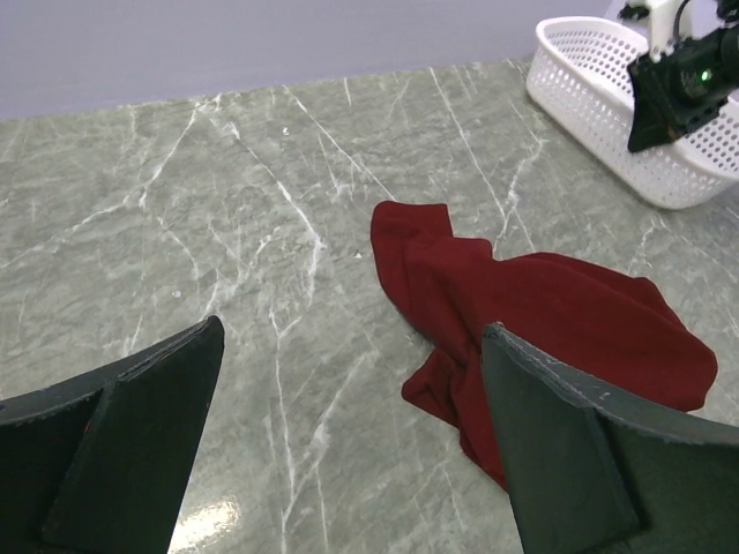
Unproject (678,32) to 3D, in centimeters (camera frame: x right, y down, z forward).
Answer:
(32.4, -25.8, 46.7)

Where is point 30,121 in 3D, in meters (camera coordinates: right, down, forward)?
(-0.366, -0.172, 0.485)

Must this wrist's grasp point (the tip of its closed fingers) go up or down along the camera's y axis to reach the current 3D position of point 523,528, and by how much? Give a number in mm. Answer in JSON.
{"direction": "down", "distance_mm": 42}

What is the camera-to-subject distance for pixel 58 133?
483 mm

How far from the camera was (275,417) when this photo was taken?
363 mm

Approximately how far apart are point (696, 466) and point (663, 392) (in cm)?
36.0

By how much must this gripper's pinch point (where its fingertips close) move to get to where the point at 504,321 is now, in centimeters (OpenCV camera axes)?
(11.1, 1.4, 19.9)

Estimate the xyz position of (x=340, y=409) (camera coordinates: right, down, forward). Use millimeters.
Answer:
(-23, 108, 377)

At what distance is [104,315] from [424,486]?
301 mm

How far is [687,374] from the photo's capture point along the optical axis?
36.0 centimetres

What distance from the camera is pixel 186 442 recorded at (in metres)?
0.12

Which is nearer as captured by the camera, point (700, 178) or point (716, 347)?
point (716, 347)

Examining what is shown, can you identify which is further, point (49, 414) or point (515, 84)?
point (515, 84)

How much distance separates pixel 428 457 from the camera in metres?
0.37

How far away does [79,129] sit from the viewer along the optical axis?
49.1 centimetres

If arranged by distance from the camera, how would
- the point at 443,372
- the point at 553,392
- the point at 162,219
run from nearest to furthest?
1. the point at 553,392
2. the point at 443,372
3. the point at 162,219

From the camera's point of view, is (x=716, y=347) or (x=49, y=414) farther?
(x=716, y=347)

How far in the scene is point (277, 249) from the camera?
454mm

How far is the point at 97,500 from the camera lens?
0.08 metres

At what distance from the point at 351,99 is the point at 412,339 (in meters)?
0.36

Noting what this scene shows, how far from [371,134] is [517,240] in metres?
0.23

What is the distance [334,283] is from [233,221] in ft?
0.41

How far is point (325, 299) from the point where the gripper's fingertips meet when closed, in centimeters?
28.5

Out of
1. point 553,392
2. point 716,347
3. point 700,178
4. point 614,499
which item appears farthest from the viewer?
point 700,178

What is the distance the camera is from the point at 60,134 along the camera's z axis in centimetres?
48.2

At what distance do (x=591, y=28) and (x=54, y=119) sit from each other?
78.3cm

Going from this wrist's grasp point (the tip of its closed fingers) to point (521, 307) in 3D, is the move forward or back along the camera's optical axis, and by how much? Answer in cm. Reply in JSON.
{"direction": "forward", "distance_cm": 20.5}
